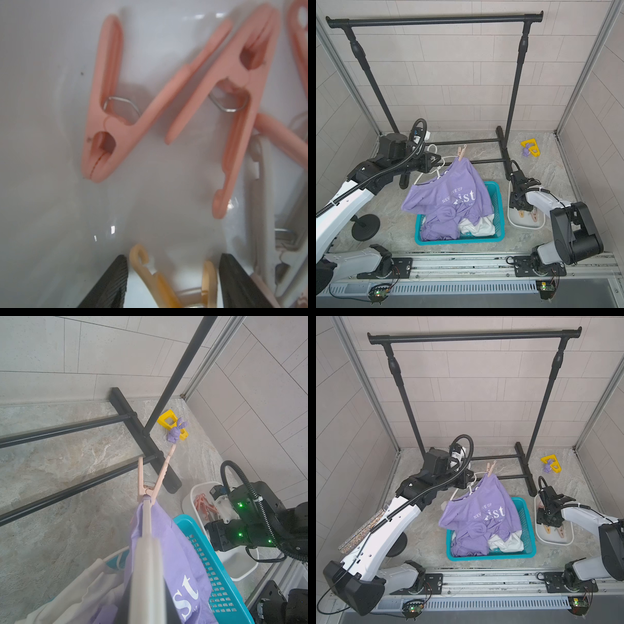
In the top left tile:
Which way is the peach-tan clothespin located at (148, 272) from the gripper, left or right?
left

